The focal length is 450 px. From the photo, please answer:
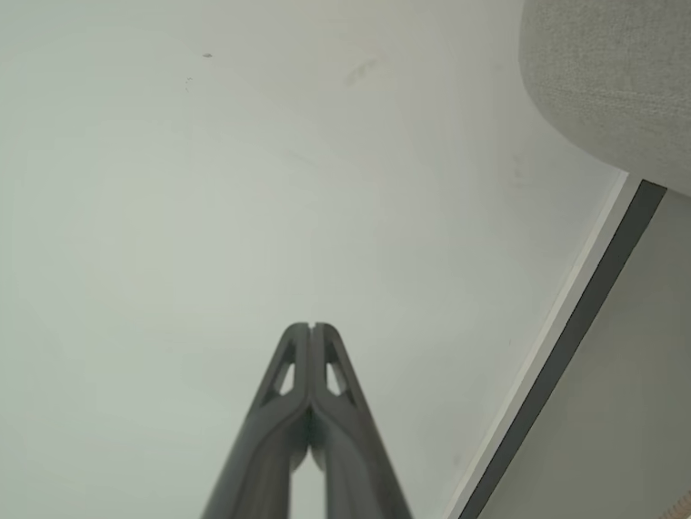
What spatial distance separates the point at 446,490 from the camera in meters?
0.770

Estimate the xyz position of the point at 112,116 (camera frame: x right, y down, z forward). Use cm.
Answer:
(-26.1, -15.9, 49.1)

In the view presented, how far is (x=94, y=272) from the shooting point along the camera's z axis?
0.552 metres

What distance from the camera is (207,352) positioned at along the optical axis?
61.4 cm

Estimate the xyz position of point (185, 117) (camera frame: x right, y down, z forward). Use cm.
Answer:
(-18.0, -15.8, 50.2)

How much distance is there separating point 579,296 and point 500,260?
0.135m

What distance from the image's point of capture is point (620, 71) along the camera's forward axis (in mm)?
267

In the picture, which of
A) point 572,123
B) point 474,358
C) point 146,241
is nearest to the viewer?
point 572,123

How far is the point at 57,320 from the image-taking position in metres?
0.571

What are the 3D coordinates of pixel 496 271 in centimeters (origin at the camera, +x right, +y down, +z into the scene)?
(20.3, 1.8, 61.8)

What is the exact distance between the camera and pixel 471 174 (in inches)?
22.21

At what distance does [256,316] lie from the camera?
60.0 centimetres

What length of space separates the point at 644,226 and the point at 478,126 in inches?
10.69

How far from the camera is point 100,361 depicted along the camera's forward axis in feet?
1.971

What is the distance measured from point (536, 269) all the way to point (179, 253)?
1.572 ft

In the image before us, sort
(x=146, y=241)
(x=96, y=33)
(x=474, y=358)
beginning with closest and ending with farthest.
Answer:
(x=96, y=33) → (x=146, y=241) → (x=474, y=358)

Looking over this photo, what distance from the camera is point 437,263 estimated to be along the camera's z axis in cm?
60.2

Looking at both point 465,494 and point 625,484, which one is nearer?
point 625,484

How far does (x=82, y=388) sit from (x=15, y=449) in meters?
0.183

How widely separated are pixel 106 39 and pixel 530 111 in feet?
1.548

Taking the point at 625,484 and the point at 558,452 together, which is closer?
the point at 625,484

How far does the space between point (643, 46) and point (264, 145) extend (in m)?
0.373

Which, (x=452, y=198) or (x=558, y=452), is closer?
(x=452, y=198)
